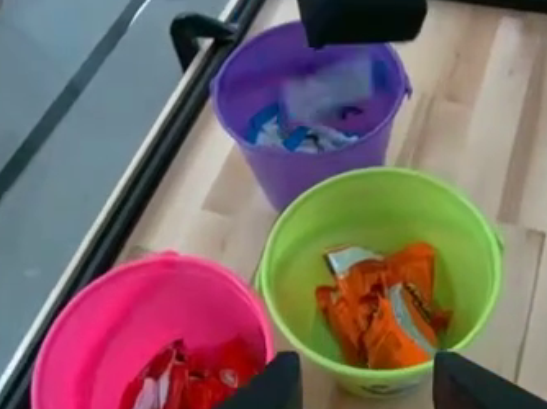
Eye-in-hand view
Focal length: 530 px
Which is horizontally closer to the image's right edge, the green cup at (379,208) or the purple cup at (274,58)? the green cup
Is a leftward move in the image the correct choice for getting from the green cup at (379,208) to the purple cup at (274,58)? yes
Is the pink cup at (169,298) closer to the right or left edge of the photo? left
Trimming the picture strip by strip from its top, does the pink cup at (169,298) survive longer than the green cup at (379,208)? yes
